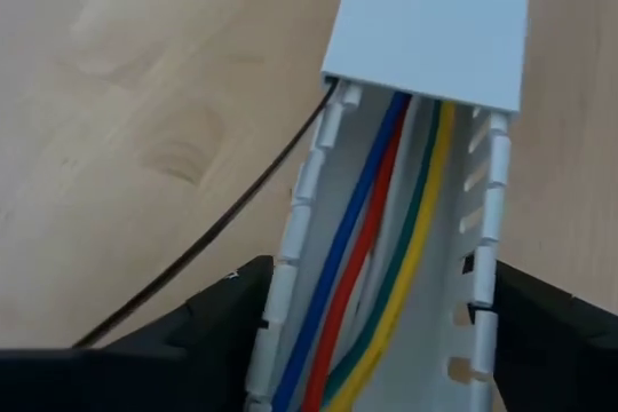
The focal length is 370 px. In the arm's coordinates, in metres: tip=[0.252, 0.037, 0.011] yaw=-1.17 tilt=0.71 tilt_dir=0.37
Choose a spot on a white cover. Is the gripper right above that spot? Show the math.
White cover: pixel (430, 46)
Where the gripper would land: (361, 280)
Gap right in the image ≈ 0.016 m
Gap up in the image ≈ 0.055 m
Image right, in the arm's axes = (cos(yaw), sin(yaw)) = (cos(-1.17), sin(-1.17)) = (0.390, -0.921)
Image up, in the arm's axes = (-sin(yaw), cos(yaw)) = (0.921, 0.390)
Move = gap right * image right + gap up * image up = 0.016 * (0.390, -0.921) + 0.055 * (0.921, 0.390) = (0.057, 0.007) m
New position = tip + move = (0.252, 0.037) + (0.057, 0.007) = (0.309, 0.044) m
Length of the move = sqrt(0.057^2 + 0.007^2) = 0.057 m
Lined up (within 0.02 m)? 0.057 >= 0.02, so no
